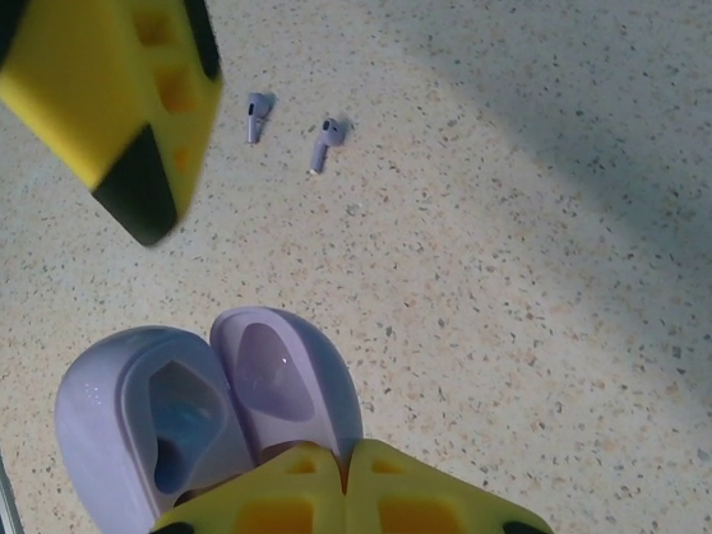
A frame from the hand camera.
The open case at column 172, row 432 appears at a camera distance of 7.8 cm.
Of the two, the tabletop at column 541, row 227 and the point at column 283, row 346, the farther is the tabletop at column 541, row 227.
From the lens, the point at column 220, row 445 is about 8.2 cm away.
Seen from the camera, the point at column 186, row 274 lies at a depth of 30.7 cm.
